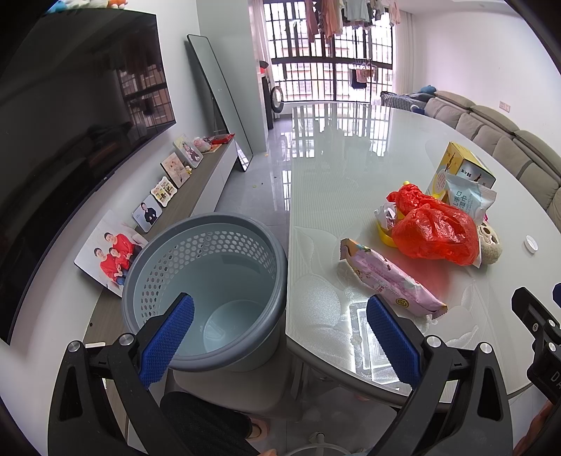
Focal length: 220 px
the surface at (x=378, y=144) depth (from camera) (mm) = 509
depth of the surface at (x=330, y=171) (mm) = 406
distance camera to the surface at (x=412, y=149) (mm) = 491
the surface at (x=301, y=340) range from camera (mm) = 186
